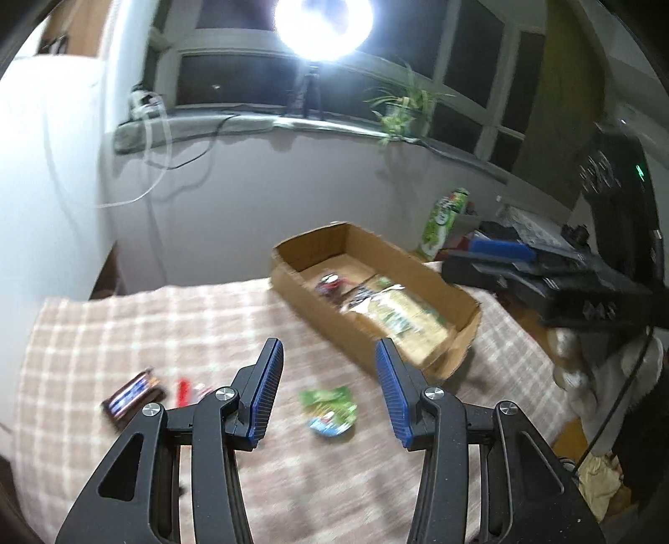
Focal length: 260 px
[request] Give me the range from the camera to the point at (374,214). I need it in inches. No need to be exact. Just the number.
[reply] 34
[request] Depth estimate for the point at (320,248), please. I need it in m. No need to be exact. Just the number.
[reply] 0.40
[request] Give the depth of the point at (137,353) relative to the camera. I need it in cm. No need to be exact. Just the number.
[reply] 22
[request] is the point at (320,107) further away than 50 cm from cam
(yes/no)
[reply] yes
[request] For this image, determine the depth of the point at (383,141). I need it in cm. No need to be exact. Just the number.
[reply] 60
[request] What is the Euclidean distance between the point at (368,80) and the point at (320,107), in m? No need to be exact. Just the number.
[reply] 0.91
